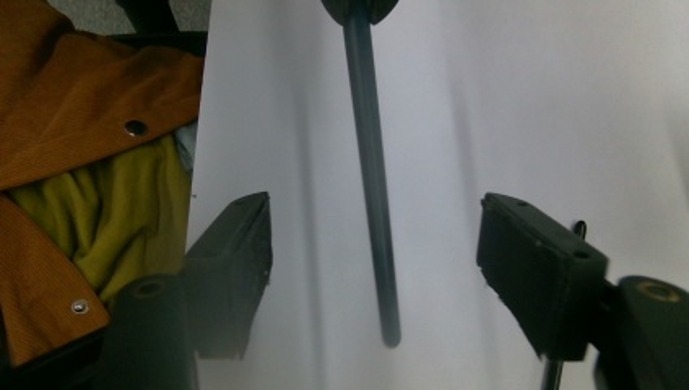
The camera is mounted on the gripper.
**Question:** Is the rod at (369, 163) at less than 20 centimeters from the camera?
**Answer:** Yes.

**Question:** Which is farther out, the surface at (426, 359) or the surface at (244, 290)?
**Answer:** The surface at (426, 359).

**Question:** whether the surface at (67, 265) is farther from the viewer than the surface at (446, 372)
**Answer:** Yes.

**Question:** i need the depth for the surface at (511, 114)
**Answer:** 20.8 centimeters.

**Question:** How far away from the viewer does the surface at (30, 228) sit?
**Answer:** 20.9 centimeters.

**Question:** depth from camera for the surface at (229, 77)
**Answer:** 21.4 centimeters.

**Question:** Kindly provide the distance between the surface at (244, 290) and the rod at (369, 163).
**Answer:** 4.2 centimeters.

